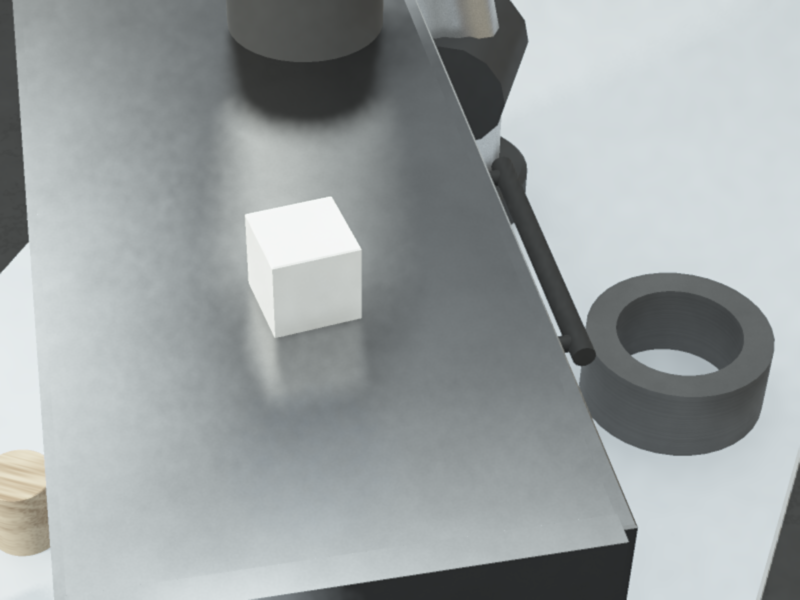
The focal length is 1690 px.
The cylinder at (23, 503) is how far from the camera? Report lengths in cm. Just the number. 90.3
Could you check if pixel (474, 552) is closer to the camera than 90 centimeters? Yes
Can you see whether pixel (472, 94) or the block at (304, 266) is farther from the camera? pixel (472, 94)
